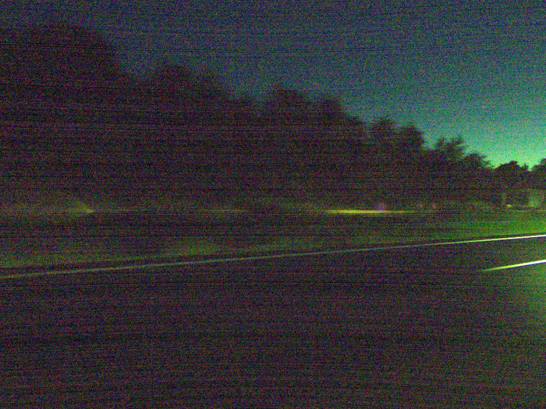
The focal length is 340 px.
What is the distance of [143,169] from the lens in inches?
1231

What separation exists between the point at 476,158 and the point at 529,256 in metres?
73.6

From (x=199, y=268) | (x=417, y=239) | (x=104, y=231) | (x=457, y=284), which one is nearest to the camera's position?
(x=457, y=284)

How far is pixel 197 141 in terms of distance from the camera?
3715 cm

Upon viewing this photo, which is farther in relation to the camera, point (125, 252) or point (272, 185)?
point (272, 185)

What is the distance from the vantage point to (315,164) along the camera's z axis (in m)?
43.5

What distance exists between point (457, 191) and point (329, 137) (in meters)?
33.5

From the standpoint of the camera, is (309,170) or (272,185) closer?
(272,185)

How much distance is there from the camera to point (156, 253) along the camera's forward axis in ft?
30.8

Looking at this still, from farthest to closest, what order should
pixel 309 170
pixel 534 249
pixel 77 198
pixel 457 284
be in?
pixel 309 170 → pixel 77 198 → pixel 534 249 → pixel 457 284

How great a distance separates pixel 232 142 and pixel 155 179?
370 inches

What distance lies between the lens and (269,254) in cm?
989

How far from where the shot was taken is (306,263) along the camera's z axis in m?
8.38

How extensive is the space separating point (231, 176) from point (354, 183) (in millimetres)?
19381

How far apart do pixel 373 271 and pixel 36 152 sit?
29.7 m

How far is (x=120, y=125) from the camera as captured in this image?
3136 centimetres

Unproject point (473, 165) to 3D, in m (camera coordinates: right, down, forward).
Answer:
(40.81, -7.58, 70.19)

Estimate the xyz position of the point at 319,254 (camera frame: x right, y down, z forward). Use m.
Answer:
(1.37, 1.43, 10.01)

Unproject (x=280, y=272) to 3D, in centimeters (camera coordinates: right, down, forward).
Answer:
(16, 142, 725)

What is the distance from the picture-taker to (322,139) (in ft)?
139

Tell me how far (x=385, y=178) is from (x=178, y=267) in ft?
154

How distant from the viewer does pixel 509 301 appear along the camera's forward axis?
5.59 metres
